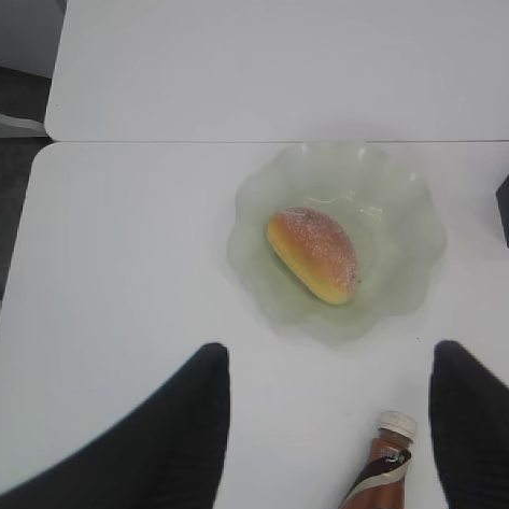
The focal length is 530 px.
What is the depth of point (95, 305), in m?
0.55
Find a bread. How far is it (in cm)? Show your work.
Position in the image: (310, 241)
Edge pixels: (280, 210), (355, 290)
Apparent size = √((355 − 280)² + (290 − 210)²) = 110 px
Physical size ≈ 11.2 cm
Distance = focal length × physical size ÷ apparent size = 530 × 11.2 ÷ 110 = 54.0 cm
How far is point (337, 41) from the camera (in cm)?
69.9
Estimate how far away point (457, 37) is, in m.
0.71
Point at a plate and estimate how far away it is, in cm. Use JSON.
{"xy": [353, 182], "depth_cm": 59.0}
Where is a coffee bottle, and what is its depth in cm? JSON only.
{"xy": [377, 492], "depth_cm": 44.4}
